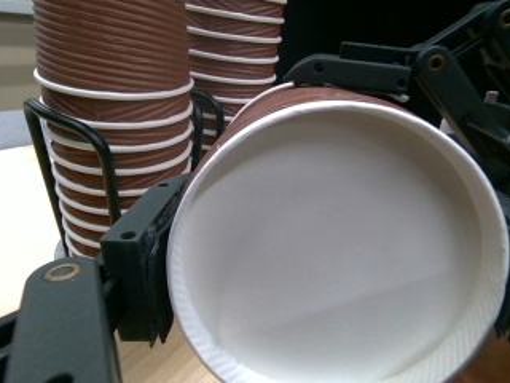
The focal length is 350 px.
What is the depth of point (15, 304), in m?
0.23
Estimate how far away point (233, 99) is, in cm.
27.2
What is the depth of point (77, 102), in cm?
18.0
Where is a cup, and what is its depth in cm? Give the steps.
Pixel: (340, 244)
Endpoints: (171, 233), (506, 233)
Apparent size = 506 - 171 = 335 px
Real size: about 7.2 cm
Depth = focal length * real size / apparent size = 350 * 7.2 / 335 = 7.5 cm
